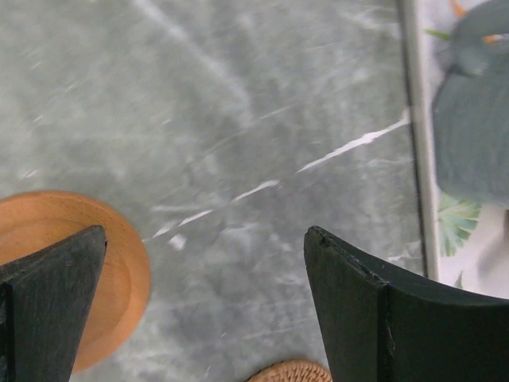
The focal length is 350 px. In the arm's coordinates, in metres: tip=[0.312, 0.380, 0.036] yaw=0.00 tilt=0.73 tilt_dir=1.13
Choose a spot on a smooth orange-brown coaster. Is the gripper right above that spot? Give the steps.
Smooth orange-brown coaster: pixel (29, 220)
Where the gripper would land: (186, 215)
Gap right in the picture ~ -0.071 m
Gap up in the picture ~ 0.006 m
Picture right, in the arm's axes = (cos(yaw), sin(yaw)) = (cos(0.00), sin(0.00)) = (1.000, 0.000)
Picture up, in the arm's axes = (-sin(yaw), cos(yaw)) = (0.000, 1.000)
Move = gap right * picture right + gap up * picture up = -0.071 * (1.000, 0.000) + 0.006 * (0.000, 1.000) = (-0.071, 0.006) m
New position = tip + move = (0.312, 0.380) + (-0.071, 0.006) = (0.241, 0.386) m
Length of the move = sqrt((-0.071)**2 + 0.006**2) = 0.071 m
Lined up (within 0.02 m)? 0.071 >= 0.02, so no
